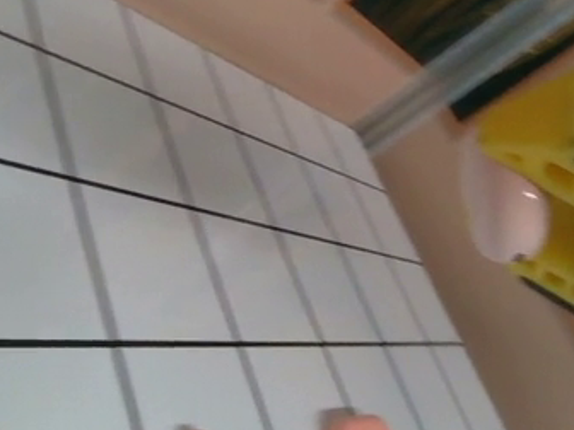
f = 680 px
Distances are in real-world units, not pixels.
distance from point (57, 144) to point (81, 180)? 2.5 centimetres
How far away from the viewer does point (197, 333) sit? 39.9 centimetres
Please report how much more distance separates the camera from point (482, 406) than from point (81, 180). 29.7 centimetres
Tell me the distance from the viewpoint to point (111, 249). 38.0 centimetres
